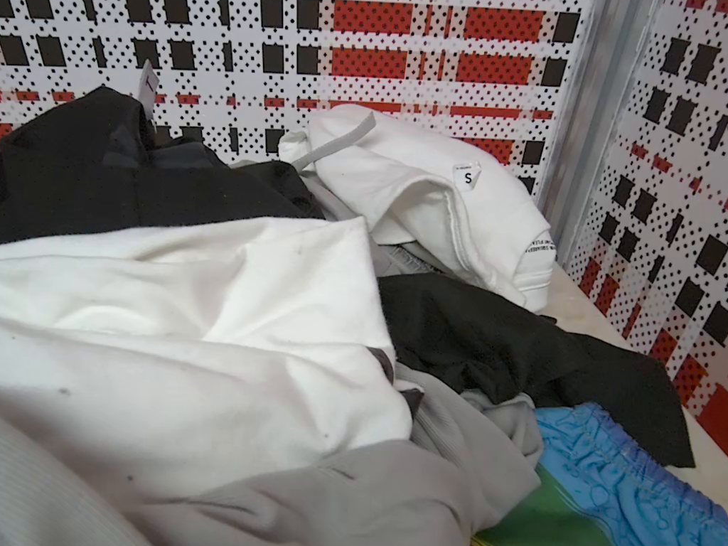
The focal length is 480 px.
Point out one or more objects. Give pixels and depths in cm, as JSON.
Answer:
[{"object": "cloth", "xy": [639, 532], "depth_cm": 22.1}]

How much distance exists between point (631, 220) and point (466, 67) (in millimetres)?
193

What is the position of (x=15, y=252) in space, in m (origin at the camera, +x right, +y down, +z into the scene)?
(-0.131, -0.007, 0.170)

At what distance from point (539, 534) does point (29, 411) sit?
0.207 meters

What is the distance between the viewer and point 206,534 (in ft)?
0.376

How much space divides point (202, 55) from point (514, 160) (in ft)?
1.021

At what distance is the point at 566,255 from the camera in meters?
0.518

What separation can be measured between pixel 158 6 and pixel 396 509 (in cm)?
42.3

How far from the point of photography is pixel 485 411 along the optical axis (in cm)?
24.9

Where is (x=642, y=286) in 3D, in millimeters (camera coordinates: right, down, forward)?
(233, 13, 421)

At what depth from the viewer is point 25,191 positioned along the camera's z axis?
18.9 cm

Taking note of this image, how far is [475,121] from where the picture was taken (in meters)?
0.484

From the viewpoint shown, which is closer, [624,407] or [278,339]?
[278,339]

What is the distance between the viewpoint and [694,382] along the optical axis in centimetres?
36.5

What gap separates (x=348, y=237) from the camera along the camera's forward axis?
0.688 ft

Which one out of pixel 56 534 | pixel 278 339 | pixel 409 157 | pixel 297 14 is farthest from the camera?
pixel 297 14

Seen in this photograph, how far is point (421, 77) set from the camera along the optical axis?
0.460 m

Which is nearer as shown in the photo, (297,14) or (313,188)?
(313,188)
